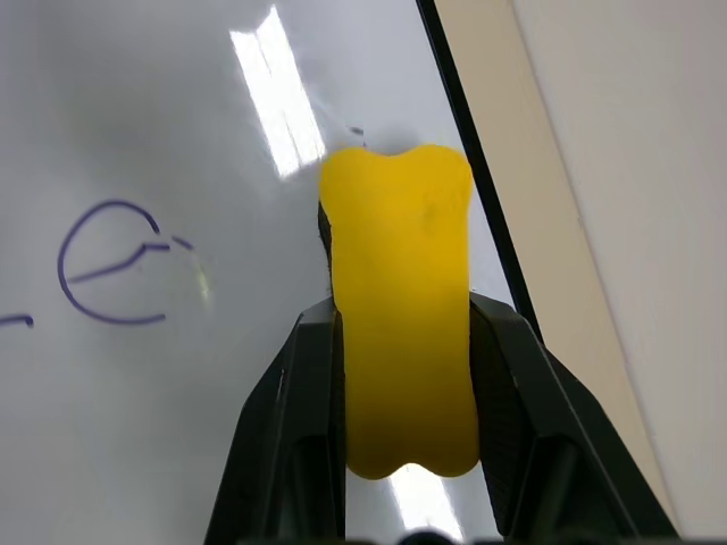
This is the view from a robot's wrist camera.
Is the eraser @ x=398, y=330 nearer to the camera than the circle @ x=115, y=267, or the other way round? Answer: The eraser.
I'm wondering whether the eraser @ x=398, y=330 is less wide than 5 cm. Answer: Yes.
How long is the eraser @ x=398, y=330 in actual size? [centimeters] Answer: 6.2 cm.
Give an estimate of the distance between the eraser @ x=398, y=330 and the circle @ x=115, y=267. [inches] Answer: 2.9 in.
